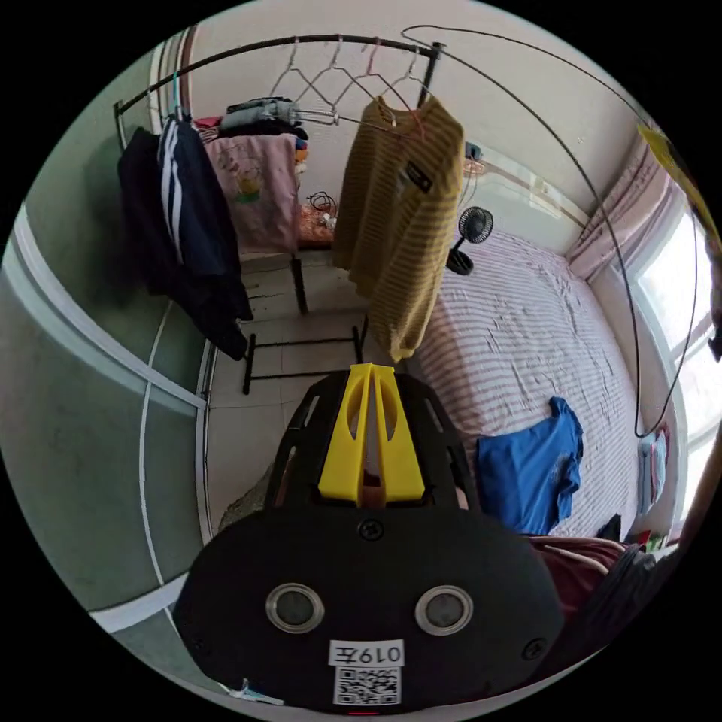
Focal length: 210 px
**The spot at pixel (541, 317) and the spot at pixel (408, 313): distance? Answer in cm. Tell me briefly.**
Approximately 144.7 cm.

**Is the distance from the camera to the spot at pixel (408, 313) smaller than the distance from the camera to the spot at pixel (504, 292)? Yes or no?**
yes

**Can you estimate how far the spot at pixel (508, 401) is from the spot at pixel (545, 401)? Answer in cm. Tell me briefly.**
37.2 cm or so.

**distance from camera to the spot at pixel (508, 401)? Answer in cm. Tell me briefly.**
The spot at pixel (508, 401) sits about 100.6 cm away.

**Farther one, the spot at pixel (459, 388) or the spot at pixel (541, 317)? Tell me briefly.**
The spot at pixel (541, 317) is further away.

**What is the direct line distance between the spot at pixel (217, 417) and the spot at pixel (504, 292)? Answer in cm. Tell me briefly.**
Roughly 269.1 cm in a straight line.

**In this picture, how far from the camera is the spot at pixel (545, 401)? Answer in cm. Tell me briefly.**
I'd say 104.9 cm.

